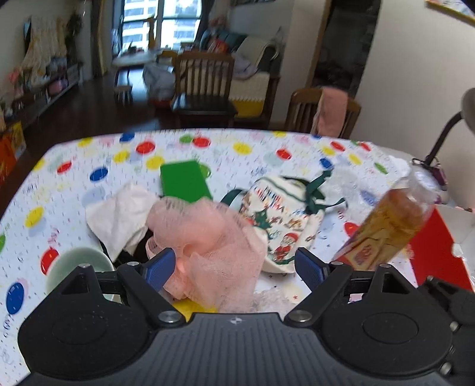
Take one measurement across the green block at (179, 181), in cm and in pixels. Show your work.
Physical span ~ 7.1 cm
Opposite edges: (161, 184), (206, 179)
Span in pixels = sqrt((206 - 161)**2 + (184 - 179)**2) = 45 px
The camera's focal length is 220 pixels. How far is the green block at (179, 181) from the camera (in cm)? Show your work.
Depth = focal length * physical span / span in pixels = 220 * 7.1 / 45 = 34.7 cm
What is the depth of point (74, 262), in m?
0.19
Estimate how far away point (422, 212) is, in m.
0.17
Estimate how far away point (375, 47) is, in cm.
74.2
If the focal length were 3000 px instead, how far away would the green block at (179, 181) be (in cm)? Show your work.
Depth = focal length * physical span / span in pixels = 3000 * 7.1 / 45 = 473.3 cm
